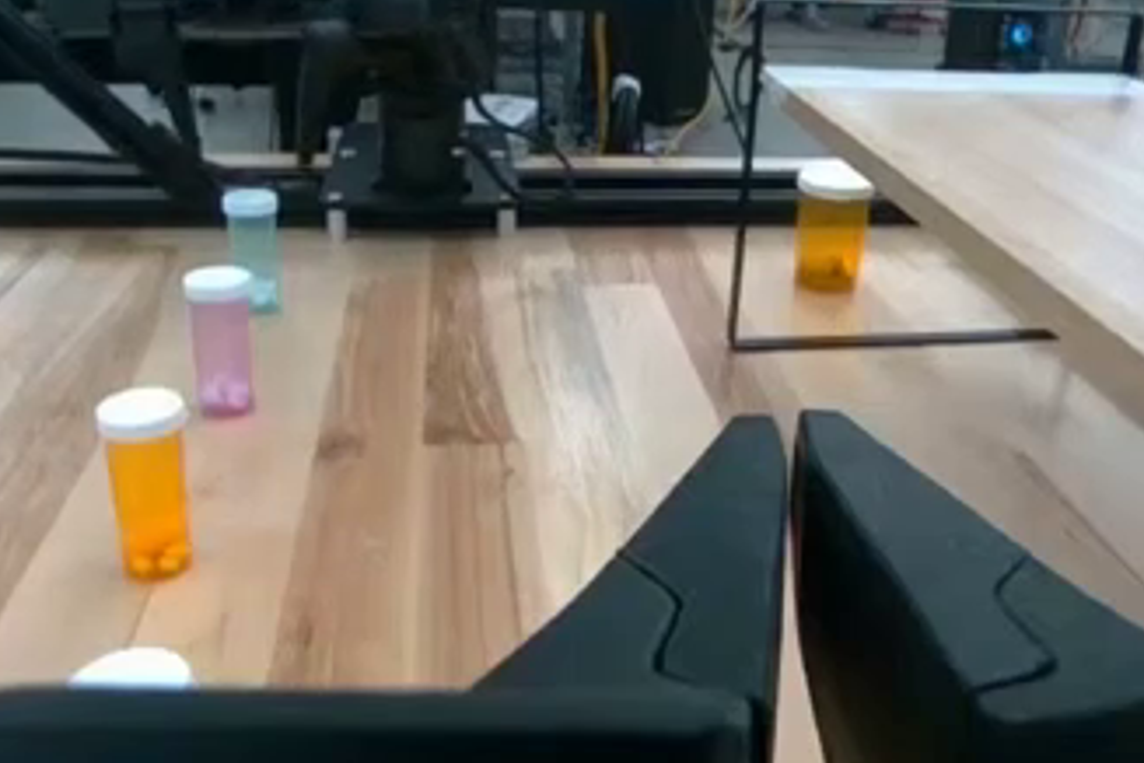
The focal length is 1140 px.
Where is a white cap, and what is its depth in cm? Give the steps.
Pixel: (145, 414)
Edges: (96, 413), (187, 413)
Size in the image = 187 − 96 = 91 px
True size ≈ 2.8 cm
Distance from the camera = focal length × true size / size in the image = 1140 × 2.8 / 91 = 35.1 cm
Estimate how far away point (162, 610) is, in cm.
36.9
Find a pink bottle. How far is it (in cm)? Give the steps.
Pixel: (222, 285)
Edges: (216, 267), (221, 414)
Size in the image = √((221 − 216)² + (414 − 267)²) = 147 px
True size ≈ 6.6 cm
Distance from the camera = focal length × true size / size in the image = 1140 × 6.6 / 147 = 51.2 cm
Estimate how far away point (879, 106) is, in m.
0.48
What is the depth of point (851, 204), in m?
0.67
